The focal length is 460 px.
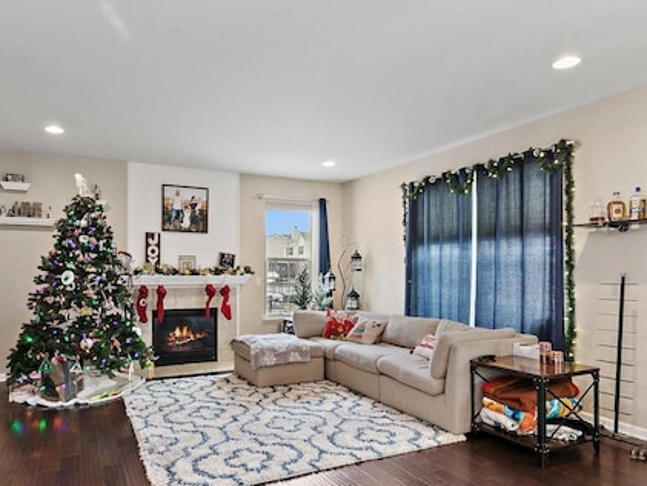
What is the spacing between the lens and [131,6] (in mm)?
2516

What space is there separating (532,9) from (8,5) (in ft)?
9.42

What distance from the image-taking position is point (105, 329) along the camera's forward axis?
14.6ft

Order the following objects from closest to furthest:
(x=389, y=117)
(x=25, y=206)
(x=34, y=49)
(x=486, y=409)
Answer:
(x=34, y=49)
(x=486, y=409)
(x=389, y=117)
(x=25, y=206)

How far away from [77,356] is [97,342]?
0.23 m

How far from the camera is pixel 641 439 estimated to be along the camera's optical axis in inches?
147

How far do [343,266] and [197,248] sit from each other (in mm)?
2350

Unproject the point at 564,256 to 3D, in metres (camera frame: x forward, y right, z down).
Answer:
(4.36, 2.14, 0.13)

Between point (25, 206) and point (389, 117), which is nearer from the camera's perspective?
point (389, 117)

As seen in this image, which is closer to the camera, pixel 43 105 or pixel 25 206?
pixel 43 105

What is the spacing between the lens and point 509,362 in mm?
3766

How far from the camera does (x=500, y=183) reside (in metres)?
4.99

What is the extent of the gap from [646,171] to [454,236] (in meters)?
1.97

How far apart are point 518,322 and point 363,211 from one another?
3.04m

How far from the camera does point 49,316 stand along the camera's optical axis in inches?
170

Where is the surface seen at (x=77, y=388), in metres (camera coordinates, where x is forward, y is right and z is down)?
(4.53, -2.56, 1.51)

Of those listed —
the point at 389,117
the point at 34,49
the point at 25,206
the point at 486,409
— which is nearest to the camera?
the point at 34,49

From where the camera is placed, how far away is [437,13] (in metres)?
2.73

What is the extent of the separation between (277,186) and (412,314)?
109 inches

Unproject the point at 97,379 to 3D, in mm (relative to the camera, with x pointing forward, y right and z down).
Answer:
(4926, -2549, 1533)

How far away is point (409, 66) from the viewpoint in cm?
343

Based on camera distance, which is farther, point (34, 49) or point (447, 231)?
point (447, 231)

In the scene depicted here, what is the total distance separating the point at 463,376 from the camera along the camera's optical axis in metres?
3.78
